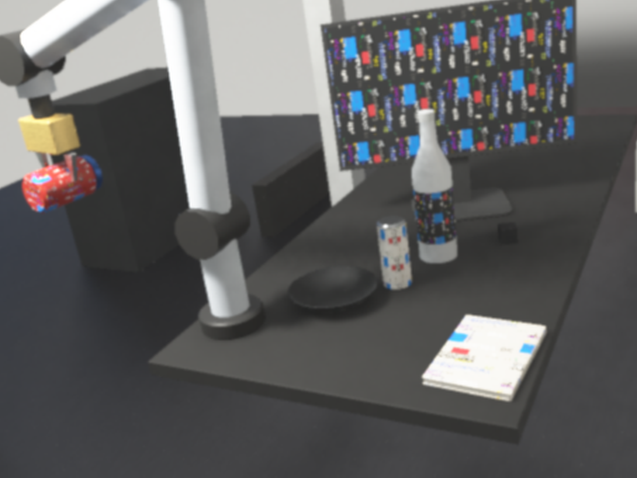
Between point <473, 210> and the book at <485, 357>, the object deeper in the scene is point <473, 210>.
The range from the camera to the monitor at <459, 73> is 5.3 ft.
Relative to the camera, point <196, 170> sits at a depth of 3.9 ft.
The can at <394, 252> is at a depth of 4.4 ft.
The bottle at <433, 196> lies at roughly 4.6 ft from the camera.
